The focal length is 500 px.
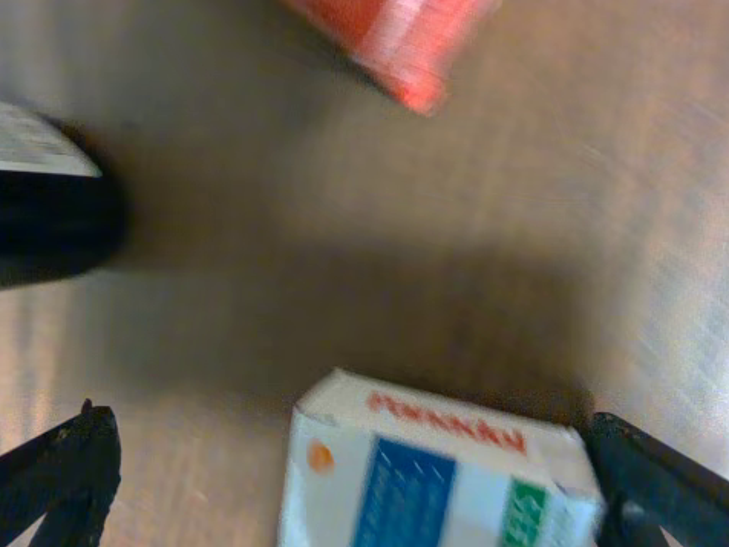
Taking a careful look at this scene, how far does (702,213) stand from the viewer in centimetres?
8.9

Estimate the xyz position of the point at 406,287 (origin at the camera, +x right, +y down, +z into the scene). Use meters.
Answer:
(0.009, 0.003, 0.107)

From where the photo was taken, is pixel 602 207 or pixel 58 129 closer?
pixel 602 207

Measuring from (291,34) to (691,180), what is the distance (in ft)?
0.28

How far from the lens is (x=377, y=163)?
0.11m

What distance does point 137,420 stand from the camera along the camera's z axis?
135mm

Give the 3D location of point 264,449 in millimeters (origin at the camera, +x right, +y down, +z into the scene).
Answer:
(-25, 44, 122)

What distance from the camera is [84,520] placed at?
8.7 centimetres

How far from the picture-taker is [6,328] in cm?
14.7

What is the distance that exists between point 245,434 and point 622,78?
11.2 centimetres

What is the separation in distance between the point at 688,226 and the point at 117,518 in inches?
6.30

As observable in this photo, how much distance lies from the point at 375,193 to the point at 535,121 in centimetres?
3.4

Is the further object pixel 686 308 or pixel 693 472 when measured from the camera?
pixel 686 308

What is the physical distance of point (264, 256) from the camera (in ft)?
0.38

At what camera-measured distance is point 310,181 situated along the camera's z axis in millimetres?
111

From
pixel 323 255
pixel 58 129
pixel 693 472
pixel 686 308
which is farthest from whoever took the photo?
pixel 58 129

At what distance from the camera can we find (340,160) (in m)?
0.11

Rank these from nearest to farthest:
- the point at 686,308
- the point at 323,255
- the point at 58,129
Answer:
1. the point at 686,308
2. the point at 323,255
3. the point at 58,129

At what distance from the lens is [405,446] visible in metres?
0.08

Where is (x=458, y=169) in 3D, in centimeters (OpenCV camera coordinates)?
(1.9, -2.1, 10.1)

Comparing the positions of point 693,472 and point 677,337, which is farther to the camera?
point 677,337

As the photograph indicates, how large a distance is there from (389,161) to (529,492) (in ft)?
0.22

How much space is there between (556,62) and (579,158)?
19 mm
